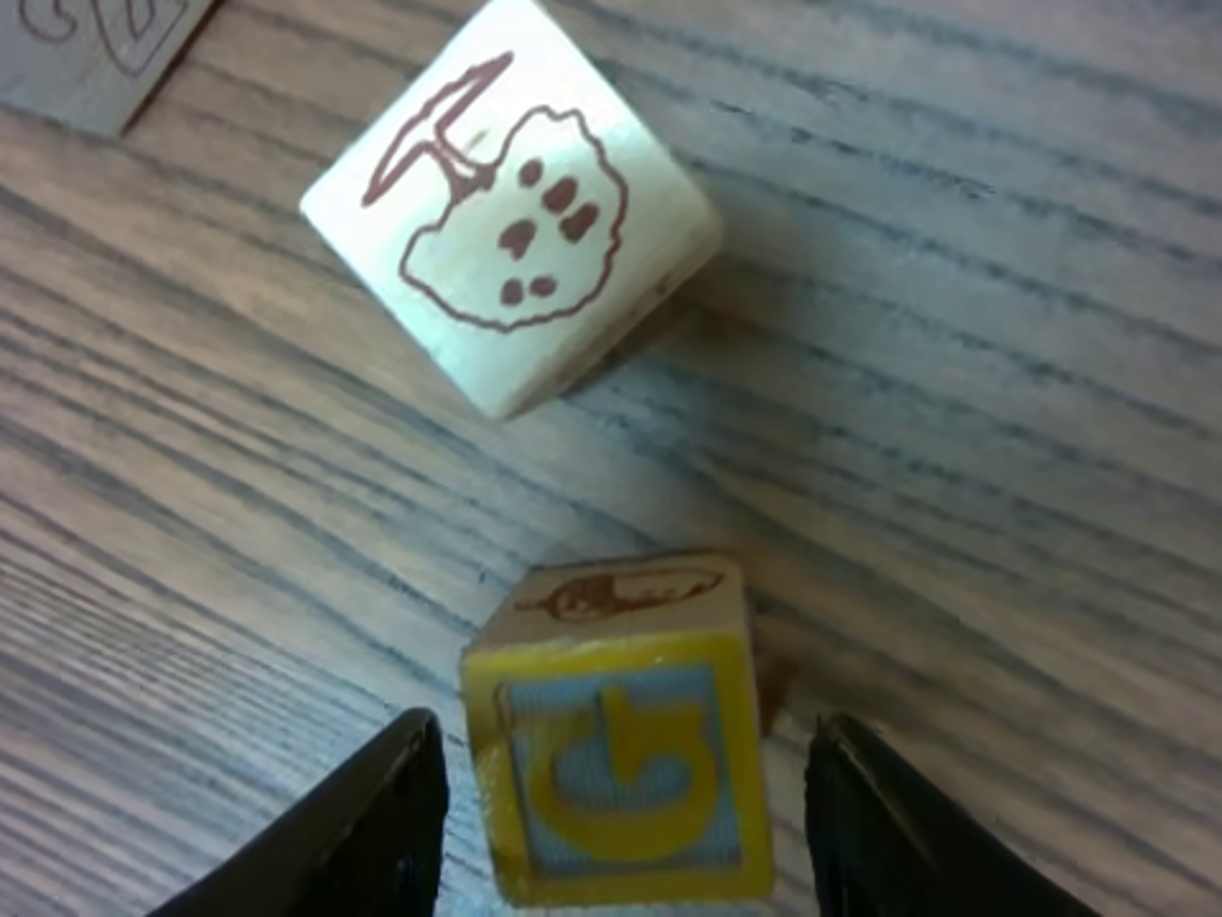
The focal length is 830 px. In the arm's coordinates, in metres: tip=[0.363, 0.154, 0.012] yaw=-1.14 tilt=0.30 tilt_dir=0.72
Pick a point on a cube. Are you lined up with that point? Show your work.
Cube: at (518, 220)
Spot straight below the gripper: (619, 757)
Error right in the image ≈ -0.009 m
Error up in the image ≈ 0.059 m
Image right, in the arm's axes = (cos(yaw), sin(yaw)) = (cos(-1.14), sin(-1.14)) = (0.418, -0.909)
Image up, in the arm's axes = (-sin(yaw), cos(yaw)) = (0.909, 0.418)
Move = error right × image right + error up × image up = -0.009 × (0.418, -0.909) + 0.059 × (0.909, 0.418) = (0.050, 0.033) m
New position = tip + move = (0.363, 0.154) + (0.050, 0.033) = (0.413, 0.187) m
Distance to move = √(0.050² + 0.033²) = 0.060 m
Lined up (within 0.02 m)? 0.060 ≥ 0.02, so no
